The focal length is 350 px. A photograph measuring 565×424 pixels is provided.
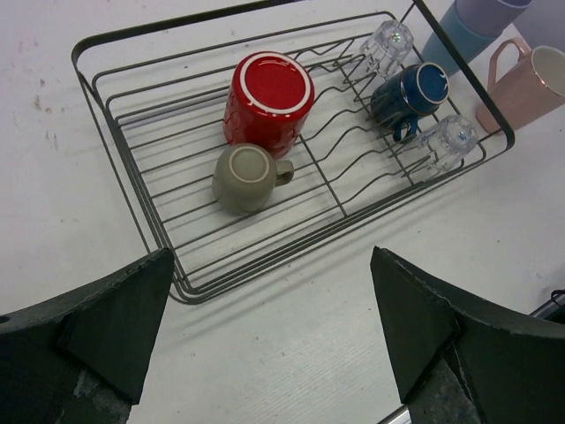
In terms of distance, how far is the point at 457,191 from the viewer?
0.486 m

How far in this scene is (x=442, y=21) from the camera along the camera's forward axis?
478 mm

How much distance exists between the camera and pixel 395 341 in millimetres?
118

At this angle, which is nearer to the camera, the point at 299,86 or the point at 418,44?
the point at 299,86

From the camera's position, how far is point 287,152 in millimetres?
408

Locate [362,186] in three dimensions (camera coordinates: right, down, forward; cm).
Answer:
(9.6, -3.6, 44.8)

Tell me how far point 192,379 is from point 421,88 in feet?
1.298

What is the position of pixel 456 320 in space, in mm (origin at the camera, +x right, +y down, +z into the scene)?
(40, 25, 80)

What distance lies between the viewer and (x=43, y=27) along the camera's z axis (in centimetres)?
41.5

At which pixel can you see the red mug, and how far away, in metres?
(269,96), 0.329 metres

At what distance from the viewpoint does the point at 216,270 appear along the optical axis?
1.218ft

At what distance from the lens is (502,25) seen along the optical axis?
431mm

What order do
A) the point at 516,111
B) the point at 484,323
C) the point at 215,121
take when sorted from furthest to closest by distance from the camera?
1. the point at 516,111
2. the point at 215,121
3. the point at 484,323

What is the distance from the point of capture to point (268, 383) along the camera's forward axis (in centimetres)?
34.8

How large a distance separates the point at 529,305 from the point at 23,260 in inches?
23.56

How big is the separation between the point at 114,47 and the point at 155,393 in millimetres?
405

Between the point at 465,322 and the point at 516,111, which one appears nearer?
the point at 465,322

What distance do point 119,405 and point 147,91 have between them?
0.396 metres
